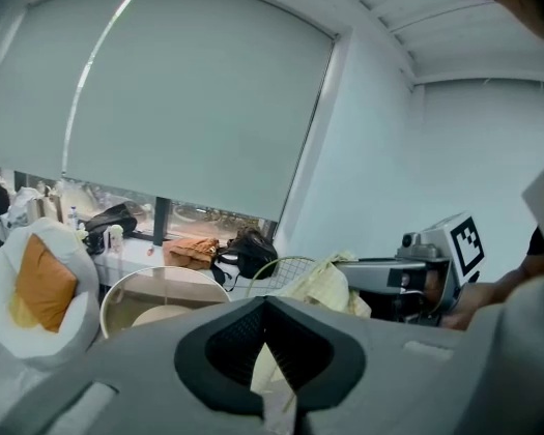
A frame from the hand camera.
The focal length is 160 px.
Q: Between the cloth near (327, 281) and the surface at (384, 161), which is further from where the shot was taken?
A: surface at (384, 161)
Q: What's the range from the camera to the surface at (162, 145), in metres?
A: 0.813
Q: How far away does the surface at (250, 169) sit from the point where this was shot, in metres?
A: 1.063
